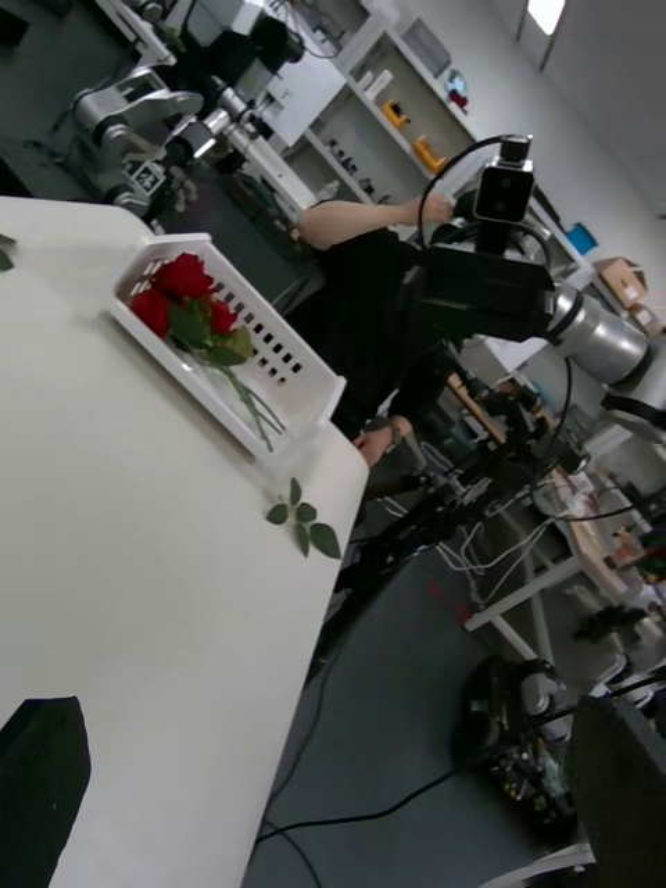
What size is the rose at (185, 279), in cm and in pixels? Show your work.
Physical size ≈ 6.4 cm
Edge pixels: (165, 292), (203, 269)
Size in pixels = sqrt((203 - 165)^2 + (292 - 269)^2) = 44 px
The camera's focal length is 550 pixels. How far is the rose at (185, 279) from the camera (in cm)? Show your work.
Depth = focal length * physical size / size in pixels = 550 * 6.4 / 44 = 80.0 cm
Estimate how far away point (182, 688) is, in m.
0.49
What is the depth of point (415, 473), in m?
1.27
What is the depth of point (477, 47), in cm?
519.6
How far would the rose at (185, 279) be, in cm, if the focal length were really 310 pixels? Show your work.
Depth = focal length * physical size / size in pixels = 310 * 6.4 / 44 = 45.1 cm
